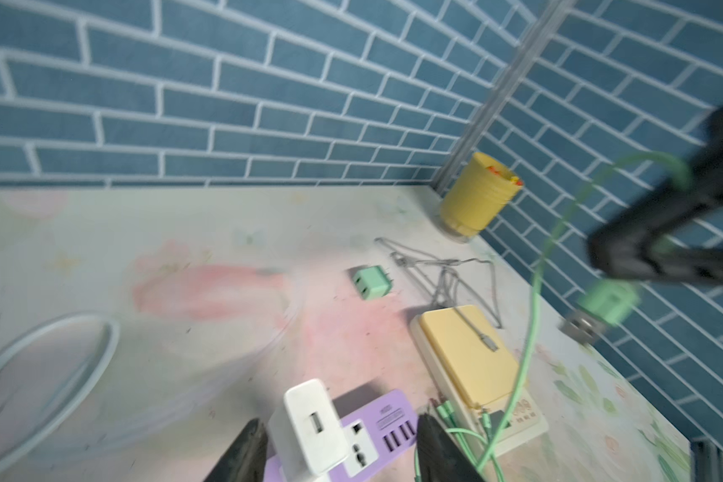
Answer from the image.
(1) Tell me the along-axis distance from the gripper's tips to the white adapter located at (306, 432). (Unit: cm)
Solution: 5.5 centimeters
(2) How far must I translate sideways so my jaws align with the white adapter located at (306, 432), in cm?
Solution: left: 2.3 centimeters
